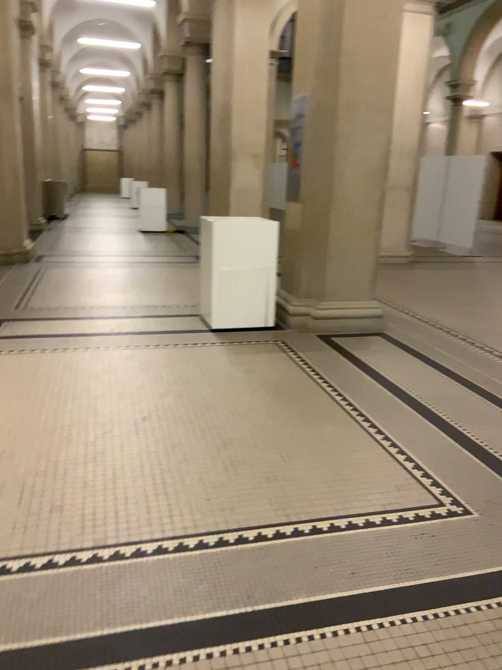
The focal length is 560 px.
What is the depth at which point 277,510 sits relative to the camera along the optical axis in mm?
2408

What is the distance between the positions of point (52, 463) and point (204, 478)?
751 millimetres

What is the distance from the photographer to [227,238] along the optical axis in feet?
16.1

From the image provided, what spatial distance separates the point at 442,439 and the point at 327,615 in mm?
1564

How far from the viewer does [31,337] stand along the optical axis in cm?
465

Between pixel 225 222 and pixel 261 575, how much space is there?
3491mm

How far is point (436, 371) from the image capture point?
422 cm

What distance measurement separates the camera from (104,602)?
6.12 feet

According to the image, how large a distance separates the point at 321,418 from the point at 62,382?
5.73 ft

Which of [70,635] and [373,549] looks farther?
[373,549]

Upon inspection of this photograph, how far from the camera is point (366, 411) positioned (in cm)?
348

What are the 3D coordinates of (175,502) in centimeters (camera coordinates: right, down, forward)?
(-34, 74, 244)

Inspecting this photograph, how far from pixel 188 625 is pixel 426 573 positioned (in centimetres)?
89

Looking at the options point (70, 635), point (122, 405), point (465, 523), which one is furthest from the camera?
point (122, 405)

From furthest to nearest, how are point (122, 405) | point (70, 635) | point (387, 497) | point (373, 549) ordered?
point (122, 405) > point (387, 497) > point (373, 549) > point (70, 635)

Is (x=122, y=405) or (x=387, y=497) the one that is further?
(x=122, y=405)

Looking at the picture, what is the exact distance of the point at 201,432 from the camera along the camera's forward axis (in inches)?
123

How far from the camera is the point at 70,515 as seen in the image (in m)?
2.32

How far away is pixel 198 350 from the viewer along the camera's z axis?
4520mm

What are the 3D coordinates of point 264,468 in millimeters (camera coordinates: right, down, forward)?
(59, 667, 2750)

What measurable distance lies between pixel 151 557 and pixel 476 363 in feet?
10.6

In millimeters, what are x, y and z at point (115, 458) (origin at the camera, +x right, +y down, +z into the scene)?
(-684, 624, 2787)
